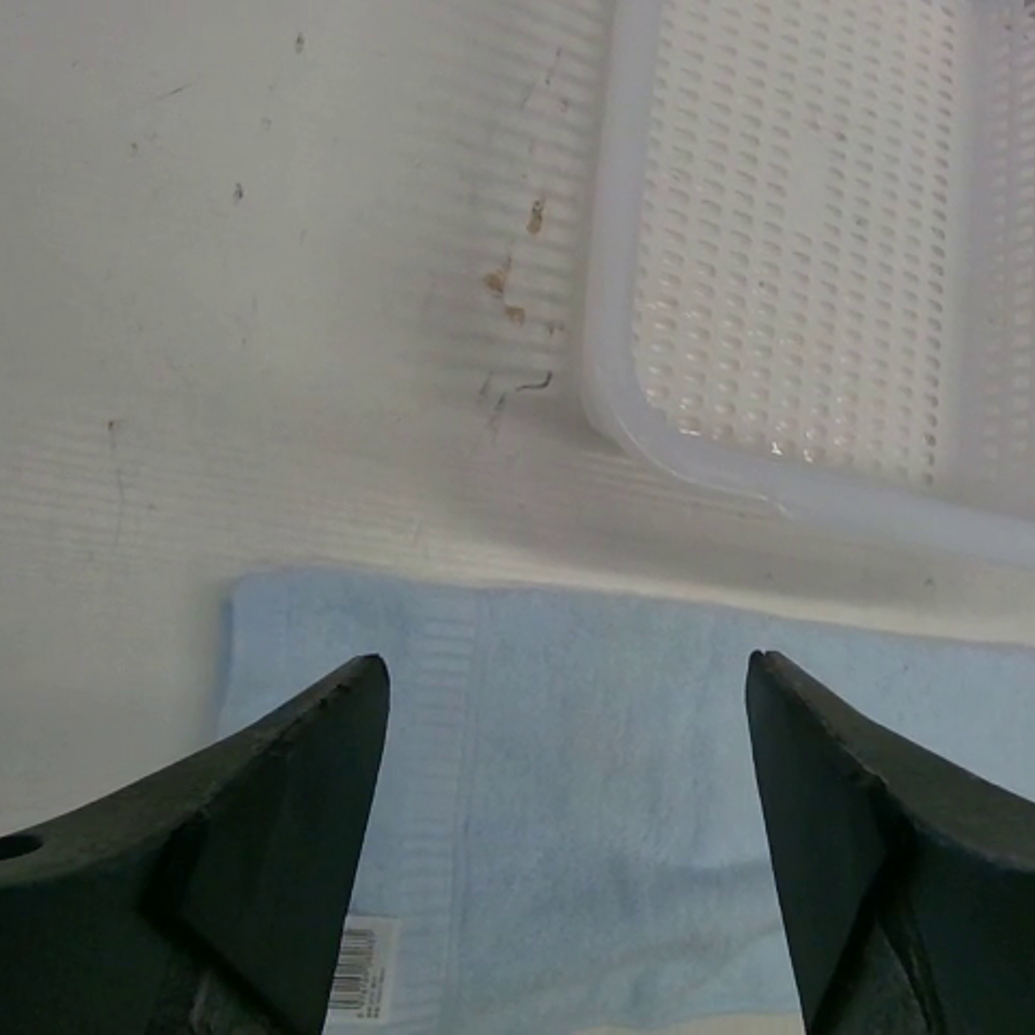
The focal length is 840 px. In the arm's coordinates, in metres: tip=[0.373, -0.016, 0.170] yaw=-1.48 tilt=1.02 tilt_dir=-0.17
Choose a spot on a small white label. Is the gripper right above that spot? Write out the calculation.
Small white label: pixel (365, 975)
Spot straight below the gripper: (411, 645)
Gap right in the picture ≈ -0.013 m
Gap up in the picture ≈ -0.107 m
Picture right, in the arm's axes = (cos(yaw), sin(yaw)) = (cos(-1.48), sin(-1.48)) = (0.091, -0.996)
Picture up, in the arm's axes = (-sin(yaw), cos(yaw)) = (0.996, 0.091)
Move = gap right × picture right + gap up × picture up = -0.013 × (0.091, -0.996) + (-0.107) × (0.996, 0.091) = (-0.108, 0.003) m
Target = tip + move = (0.373, -0.016) + (-0.108, 0.003) = (0.265, -0.013) m
Distance to move = √((-0.108)² + 0.003²) = 0.108 m
Lined up (within 0.02 m)? 0.108 ≥ 0.02, so no
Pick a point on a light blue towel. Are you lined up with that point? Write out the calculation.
Light blue towel: pixel (566, 857)
Spot straight below the gripper: (411, 645)
Gap right in the picture ≈ 0.057 m
Gap up in the picture ≈ -0.077 m
Picture right, in the arm's axes = (cos(yaw), sin(yaw)) = (cos(-1.48), sin(-1.48)) = (0.091, -0.996)
Picture up, in the arm's axes = (-sin(yaw), cos(yaw)) = (0.996, 0.091)
Move = gap right × picture right + gap up × picture up = 0.057 × (0.091, -0.996) + (-0.077) × (0.996, 0.091) = (-0.072, -0.064) m
Target = tip + move = (0.373, -0.016) + (-0.072, -0.064) = (0.301, -0.080) m
Distance to move = √((-0.072)² + (-0.064)²) = 0.096 m
Lined up (within 0.02 m)? 0.096 ≥ 0.02, so no
